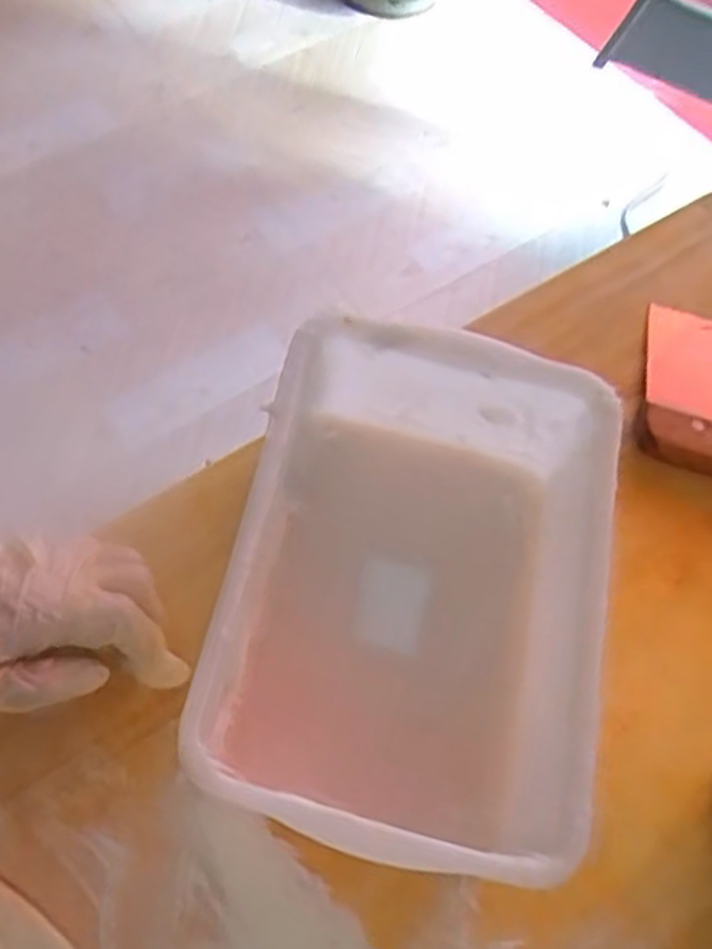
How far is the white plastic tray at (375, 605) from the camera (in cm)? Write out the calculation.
Edge pixels: (401, 325), (401, 871)
True size ≈ 24.7 cm
Apparent size = 871 − 325 = 546 px
Focal length ≈ 940 px
Distance from the camera = focal length × true size / apparent size = 940 × 24.7 / 546 = 42.5 cm
